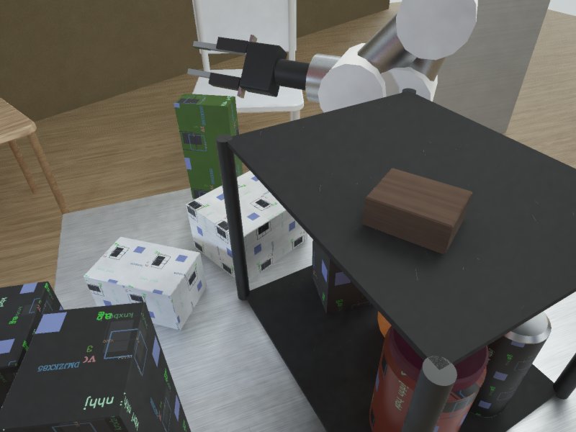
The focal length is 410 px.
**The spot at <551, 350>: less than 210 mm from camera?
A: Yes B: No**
B: No

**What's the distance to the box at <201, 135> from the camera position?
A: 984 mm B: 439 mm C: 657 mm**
C: 657 mm

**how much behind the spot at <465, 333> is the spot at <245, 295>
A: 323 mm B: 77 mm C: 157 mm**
A: 323 mm

